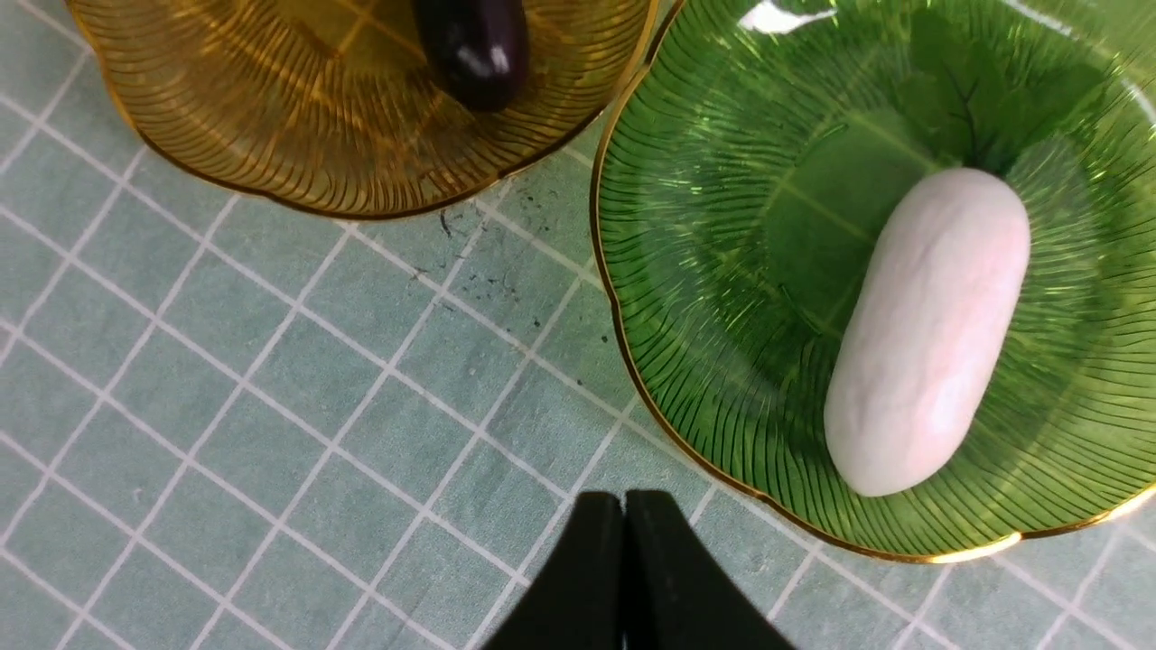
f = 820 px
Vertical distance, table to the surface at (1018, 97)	20 millimeters
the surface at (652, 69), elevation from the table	32 millimeters
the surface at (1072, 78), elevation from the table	28 millimeters
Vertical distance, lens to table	344 millimeters
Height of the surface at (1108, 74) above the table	29 millimeters
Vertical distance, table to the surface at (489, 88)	25 millimeters
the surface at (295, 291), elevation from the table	0 millimeters
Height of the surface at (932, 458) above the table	38 millimeters
